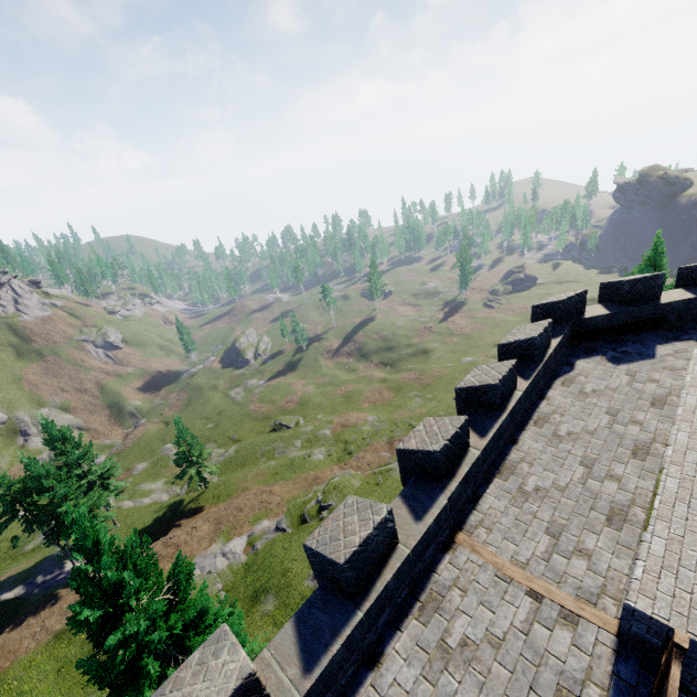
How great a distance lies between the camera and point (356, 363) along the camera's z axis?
79.8 meters

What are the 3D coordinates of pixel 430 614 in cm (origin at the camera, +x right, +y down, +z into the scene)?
(152, 494, 654)

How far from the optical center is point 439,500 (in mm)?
7423

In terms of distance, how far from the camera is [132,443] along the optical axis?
6254 centimetres

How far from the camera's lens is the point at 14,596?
30.4 m

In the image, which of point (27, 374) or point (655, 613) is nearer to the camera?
point (655, 613)

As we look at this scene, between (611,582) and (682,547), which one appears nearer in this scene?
(682,547)

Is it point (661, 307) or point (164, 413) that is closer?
point (661, 307)

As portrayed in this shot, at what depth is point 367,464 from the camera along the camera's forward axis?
134 ft

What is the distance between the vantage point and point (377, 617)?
20.1 ft

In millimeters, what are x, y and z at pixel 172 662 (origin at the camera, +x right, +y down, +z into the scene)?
(-5927, 10592, 11871)

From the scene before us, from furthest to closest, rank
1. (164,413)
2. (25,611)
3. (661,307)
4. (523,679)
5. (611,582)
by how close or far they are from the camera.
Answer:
1. (164,413)
2. (25,611)
3. (661,307)
4. (611,582)
5. (523,679)

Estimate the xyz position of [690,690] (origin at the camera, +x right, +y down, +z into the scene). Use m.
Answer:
(5.01, 5.02, 5.18)

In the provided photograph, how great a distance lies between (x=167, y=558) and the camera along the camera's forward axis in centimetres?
3230

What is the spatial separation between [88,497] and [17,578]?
10.1 metres

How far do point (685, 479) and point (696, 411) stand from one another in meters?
2.33

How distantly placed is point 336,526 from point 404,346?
7289cm

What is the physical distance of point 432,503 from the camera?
7.38 meters

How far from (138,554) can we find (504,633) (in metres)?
11.0

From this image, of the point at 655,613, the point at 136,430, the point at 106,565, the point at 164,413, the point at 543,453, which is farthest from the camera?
the point at 164,413

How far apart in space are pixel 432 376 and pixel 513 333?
51.1m

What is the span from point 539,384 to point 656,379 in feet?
11.3

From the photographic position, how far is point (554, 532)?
742 centimetres
